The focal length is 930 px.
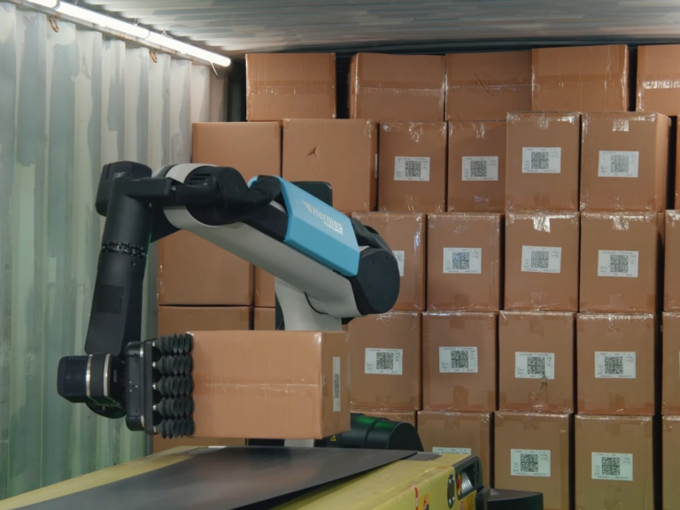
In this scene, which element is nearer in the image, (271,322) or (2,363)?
(2,363)

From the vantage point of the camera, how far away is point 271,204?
2.42 meters

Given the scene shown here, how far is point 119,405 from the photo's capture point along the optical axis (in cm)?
216

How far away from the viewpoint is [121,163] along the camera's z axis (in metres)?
2.32

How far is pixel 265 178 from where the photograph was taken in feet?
7.93

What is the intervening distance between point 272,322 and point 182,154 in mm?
1034

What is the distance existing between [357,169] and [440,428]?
1.30m

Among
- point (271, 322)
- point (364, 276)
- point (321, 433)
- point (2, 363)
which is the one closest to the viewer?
point (321, 433)

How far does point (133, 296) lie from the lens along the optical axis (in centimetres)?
217

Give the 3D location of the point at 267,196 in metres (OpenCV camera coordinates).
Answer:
(-0.18, -0.15, 2.35)

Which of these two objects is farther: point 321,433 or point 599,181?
point 599,181

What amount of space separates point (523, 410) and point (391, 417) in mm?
609

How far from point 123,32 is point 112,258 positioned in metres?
2.55

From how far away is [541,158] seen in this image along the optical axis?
432 cm

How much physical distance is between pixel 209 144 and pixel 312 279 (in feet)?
7.41

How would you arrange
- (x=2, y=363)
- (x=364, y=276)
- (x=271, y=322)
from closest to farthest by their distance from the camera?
(x=364, y=276) → (x=2, y=363) → (x=271, y=322)

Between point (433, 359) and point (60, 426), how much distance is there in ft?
5.64

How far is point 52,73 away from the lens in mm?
4050

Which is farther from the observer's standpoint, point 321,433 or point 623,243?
point 623,243

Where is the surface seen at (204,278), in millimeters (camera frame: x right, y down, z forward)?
(-675, 117, 4605)

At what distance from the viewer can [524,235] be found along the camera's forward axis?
14.2 feet

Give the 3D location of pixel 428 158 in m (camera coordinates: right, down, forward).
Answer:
(0.44, -0.48, 4.63)

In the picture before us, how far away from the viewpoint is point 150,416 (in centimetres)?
215
